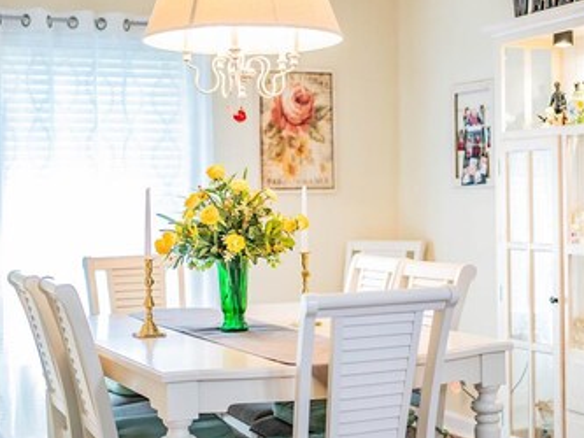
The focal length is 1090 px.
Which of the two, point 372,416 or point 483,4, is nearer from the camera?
point 372,416

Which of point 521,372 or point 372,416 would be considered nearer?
point 372,416

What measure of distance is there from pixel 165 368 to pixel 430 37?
3345 mm

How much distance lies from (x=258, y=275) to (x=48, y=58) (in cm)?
155

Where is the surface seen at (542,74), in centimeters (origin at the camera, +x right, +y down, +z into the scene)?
(105, -61, 450)

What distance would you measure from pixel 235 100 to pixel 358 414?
125 inches

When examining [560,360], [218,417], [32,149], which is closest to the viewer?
[218,417]

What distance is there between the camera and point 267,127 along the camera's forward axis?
581 centimetres

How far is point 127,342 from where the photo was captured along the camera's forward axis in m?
3.50

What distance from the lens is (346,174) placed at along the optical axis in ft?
19.7

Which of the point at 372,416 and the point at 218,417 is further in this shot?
the point at 218,417

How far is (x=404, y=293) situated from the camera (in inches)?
108

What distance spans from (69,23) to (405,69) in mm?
1867

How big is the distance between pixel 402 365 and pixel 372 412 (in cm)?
15

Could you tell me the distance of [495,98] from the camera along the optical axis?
473 cm

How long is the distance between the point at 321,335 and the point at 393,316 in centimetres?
75

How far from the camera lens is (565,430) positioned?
4.29m

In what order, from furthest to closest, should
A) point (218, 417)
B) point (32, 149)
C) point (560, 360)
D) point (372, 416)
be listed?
point (32, 149)
point (560, 360)
point (218, 417)
point (372, 416)

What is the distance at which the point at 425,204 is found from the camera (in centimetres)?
587

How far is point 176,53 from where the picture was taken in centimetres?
554

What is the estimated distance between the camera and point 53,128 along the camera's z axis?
528 centimetres

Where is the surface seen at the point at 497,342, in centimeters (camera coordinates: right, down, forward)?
(64, 39, 338)

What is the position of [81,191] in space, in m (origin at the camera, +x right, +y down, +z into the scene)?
(-1.02, -0.13, 5.35)
